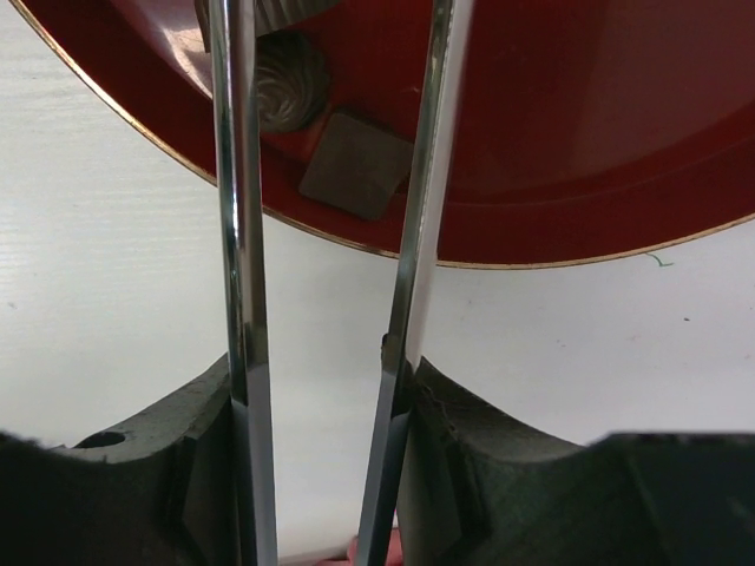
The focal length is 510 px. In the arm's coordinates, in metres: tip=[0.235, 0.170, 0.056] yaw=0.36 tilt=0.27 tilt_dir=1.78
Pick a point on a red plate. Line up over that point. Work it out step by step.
Red plate: at (644, 124)
Where the gripper would land: (317, 250)
Error right in the picture: about 0.104 m
Error up in the picture: about 0.049 m
Picture right, in the arm's axes = (cos(yaw), sin(yaw)) = (cos(0.36), sin(0.36)) = (0.936, 0.352)
Picture up, in the arm's axes = (-sin(yaw), cos(yaw)) = (-0.352, 0.936)
Move = error right * picture right + error up * picture up = 0.104 * (0.936, 0.352) + 0.049 * (-0.352, 0.936) = (0.080, 0.082) m
Target = tip + move = (0.235, 0.170) + (0.080, 0.082) = (0.315, 0.252) m
Length of the move = sqrt(0.080^2 + 0.082^2) = 0.115 m
Lined up to begin with (within 0.02 m)? 0.115 >= 0.02, so no
